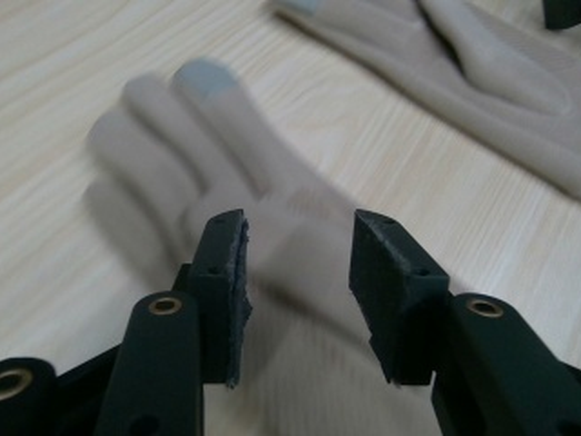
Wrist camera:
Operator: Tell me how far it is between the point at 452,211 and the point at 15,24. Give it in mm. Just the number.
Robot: 231
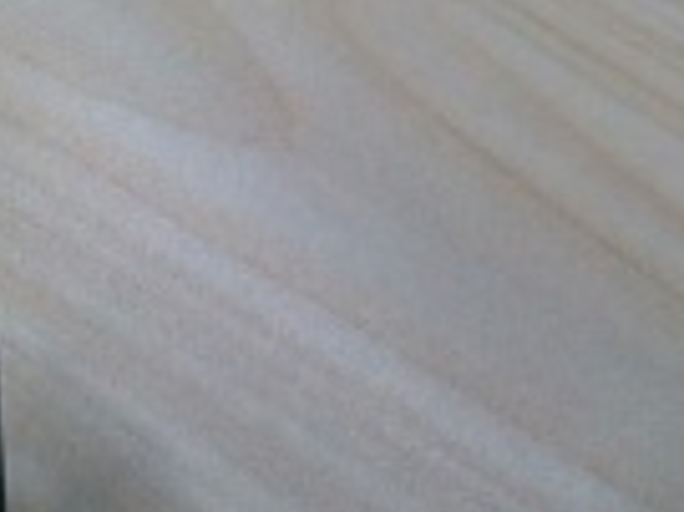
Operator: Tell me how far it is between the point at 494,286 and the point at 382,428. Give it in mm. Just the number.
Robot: 21
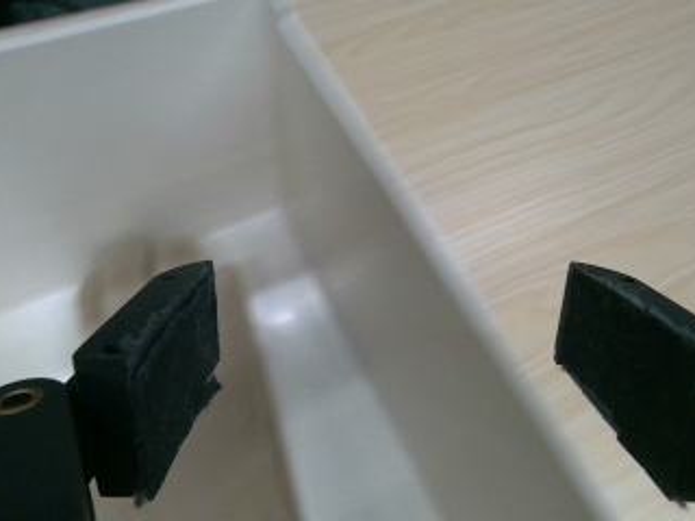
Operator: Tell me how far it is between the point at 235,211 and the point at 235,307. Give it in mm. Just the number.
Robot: 60
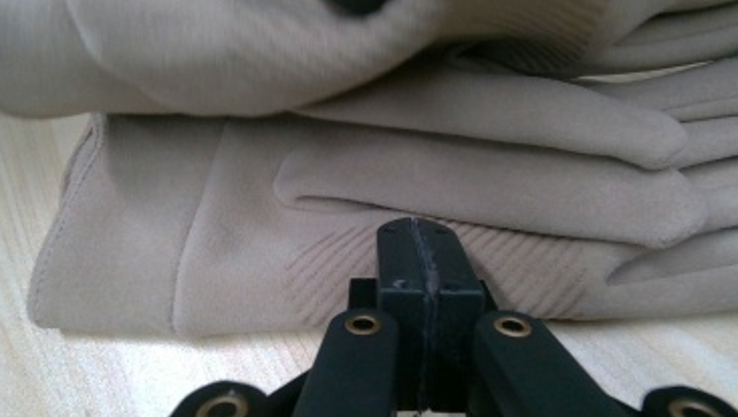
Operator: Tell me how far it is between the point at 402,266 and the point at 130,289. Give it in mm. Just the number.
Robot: 67
